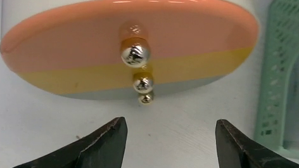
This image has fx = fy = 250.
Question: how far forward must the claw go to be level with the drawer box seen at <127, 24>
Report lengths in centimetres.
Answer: 5.5 centimetres forward.

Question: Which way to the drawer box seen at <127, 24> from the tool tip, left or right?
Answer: The drawer box seen at <127, 24>? left.

